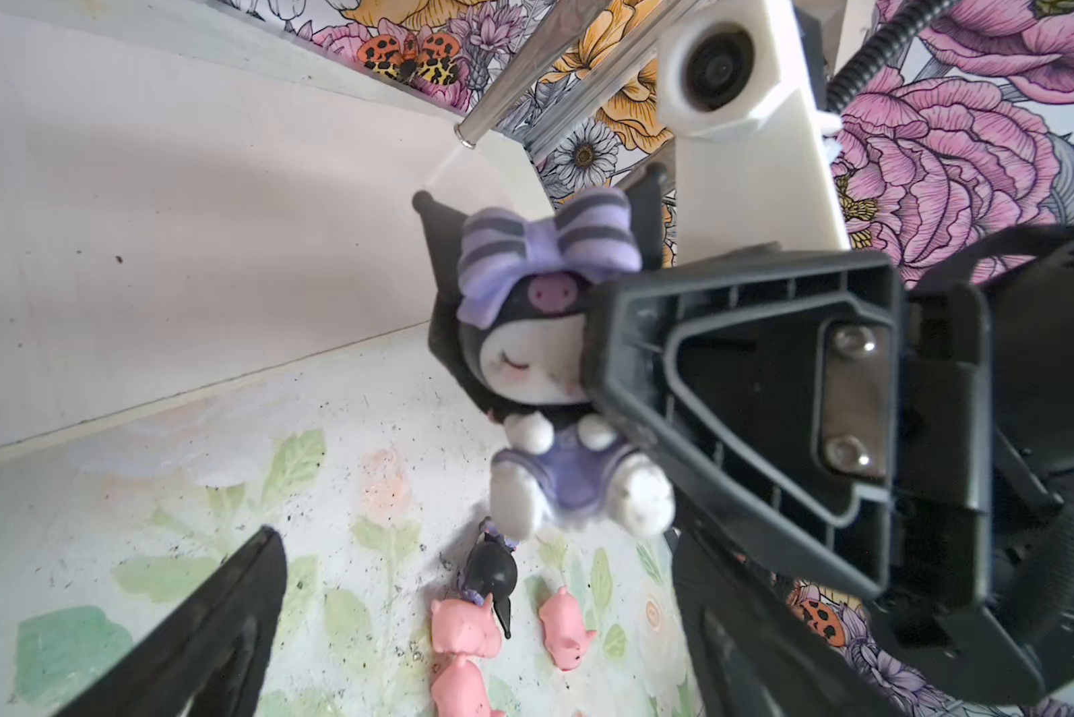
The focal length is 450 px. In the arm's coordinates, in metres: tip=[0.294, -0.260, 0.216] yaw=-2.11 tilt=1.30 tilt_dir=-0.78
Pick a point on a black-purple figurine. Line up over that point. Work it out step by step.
Black-purple figurine: pixel (552, 363)
Spot straight below the gripper: (480, 559)
Gap right in the image: about -0.020 m (measured parallel to the ground, though from here the point appears right of the landing spot)
Gap up in the image: about 0.015 m
Image right, in the arm's axes = (cos(yaw), sin(yaw)) = (cos(-2.11), sin(-2.11)) = (-0.513, -0.858)
Image up, in the arm's axes = (-sin(yaw), cos(yaw)) = (0.858, -0.513)
Move = gap right * image right + gap up * image up = -0.020 * (-0.513, -0.858) + 0.015 * (0.858, -0.513) = (0.023, 0.009) m
Target = tip + move = (0.294, -0.260) + (0.023, 0.009) = (0.317, -0.251) m
Distance to move = sqrt(0.023^2 + 0.009^2) = 0.025 m
Already lined up (within 0.02 m)? 0.025 >= 0.02, so no
